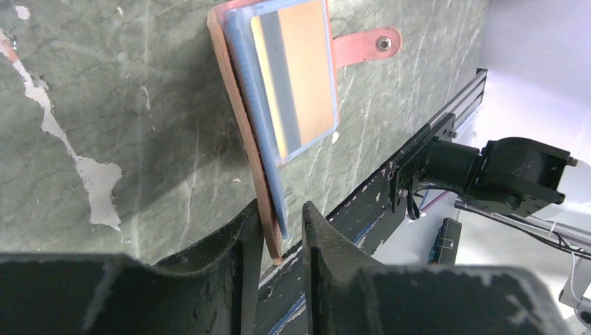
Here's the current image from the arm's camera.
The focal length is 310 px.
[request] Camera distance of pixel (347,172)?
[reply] approx. 29.3 centimetres
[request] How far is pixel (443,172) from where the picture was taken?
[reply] approx. 40.0 centimetres
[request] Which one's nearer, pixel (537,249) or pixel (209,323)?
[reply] pixel (209,323)
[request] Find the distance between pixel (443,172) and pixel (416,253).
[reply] approx. 23.9 centimetres
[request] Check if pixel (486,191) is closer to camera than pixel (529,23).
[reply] yes
